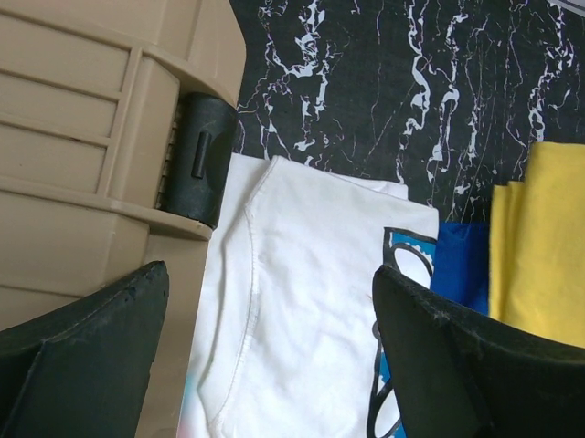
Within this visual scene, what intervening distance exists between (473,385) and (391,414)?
313 mm

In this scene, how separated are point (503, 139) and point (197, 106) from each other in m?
0.44

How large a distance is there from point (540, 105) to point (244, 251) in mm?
424

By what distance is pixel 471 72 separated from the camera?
472 millimetres

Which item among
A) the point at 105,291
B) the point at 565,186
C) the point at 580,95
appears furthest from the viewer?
the point at 580,95

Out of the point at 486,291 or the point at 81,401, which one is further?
the point at 486,291

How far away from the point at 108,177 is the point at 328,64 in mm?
335

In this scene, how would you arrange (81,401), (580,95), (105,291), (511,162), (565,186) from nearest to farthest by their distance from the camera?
(81,401) < (105,291) < (565,186) < (511,162) < (580,95)

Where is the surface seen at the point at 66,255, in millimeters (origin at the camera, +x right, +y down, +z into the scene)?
(-69, 11, 117)

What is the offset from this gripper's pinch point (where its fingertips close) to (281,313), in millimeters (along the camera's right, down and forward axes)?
(0, 62, 189)

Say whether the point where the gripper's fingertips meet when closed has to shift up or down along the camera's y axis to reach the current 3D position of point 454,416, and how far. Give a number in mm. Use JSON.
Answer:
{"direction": "down", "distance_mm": 22}

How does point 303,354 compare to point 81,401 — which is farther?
point 303,354

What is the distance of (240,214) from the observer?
33.5 cm

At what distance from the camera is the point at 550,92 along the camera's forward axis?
1.682 ft

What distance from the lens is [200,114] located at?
14.7 centimetres

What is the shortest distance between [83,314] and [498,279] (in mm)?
374

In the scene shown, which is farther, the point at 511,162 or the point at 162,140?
the point at 511,162

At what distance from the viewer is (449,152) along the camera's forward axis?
0.45 metres

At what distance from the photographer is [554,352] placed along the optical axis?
7.0 cm

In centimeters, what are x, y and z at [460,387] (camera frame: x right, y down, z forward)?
(3.4, 3.4, 8.1)

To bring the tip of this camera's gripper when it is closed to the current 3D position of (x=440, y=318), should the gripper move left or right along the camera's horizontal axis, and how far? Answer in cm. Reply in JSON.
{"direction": "right", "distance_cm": 4.3}

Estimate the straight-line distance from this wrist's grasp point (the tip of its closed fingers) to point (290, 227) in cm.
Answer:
20.1

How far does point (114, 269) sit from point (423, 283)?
31.8cm

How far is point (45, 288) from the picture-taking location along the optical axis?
0.12m

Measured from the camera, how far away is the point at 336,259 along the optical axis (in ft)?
1.19

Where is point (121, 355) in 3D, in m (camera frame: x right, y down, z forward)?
(-0.046, 0.036, 0.102)

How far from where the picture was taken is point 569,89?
1.721 feet
